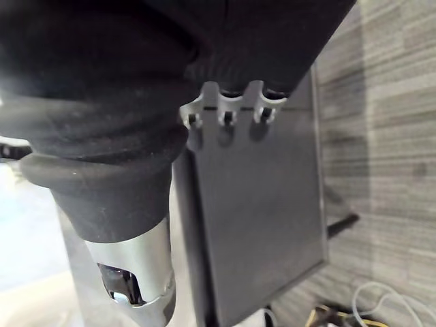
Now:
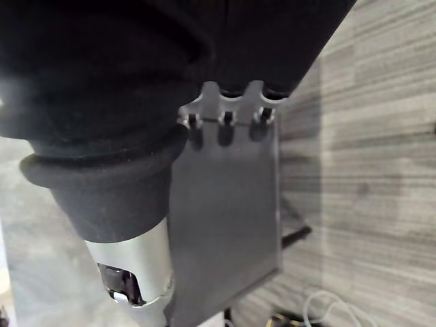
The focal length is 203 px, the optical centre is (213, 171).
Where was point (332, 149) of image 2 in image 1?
[382, 127]
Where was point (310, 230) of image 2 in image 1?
[357, 218]
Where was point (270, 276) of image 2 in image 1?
[315, 268]
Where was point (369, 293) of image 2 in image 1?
[428, 284]
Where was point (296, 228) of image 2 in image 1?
[341, 216]
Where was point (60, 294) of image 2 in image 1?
hidden
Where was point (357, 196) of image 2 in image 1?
[413, 178]
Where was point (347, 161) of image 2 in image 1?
[399, 140]
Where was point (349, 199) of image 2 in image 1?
[403, 182]
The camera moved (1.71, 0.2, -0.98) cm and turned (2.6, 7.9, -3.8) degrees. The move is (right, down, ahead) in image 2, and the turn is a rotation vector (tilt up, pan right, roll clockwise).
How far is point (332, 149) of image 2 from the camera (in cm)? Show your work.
Same point in image 1: (382, 127)
Lens distortion: small
Corrected for the turn = (382, 127) rotated by (-2.6, -7.9, 3.8) degrees = (340, 150)
Disparity in x = 340 − 332 = 8 px, too small to triangulate
Depth ≈ 60.6 cm
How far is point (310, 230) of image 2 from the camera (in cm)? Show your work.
Same point in image 1: (357, 218)
Lens distortion: small
Corrected for the turn = (357, 218) rotated by (-2.6, -7.9, 3.8) degrees = (316, 232)
Disparity in x = 316 − 310 = 6 px, too small to triangulate
Depth ≈ 68.0 cm
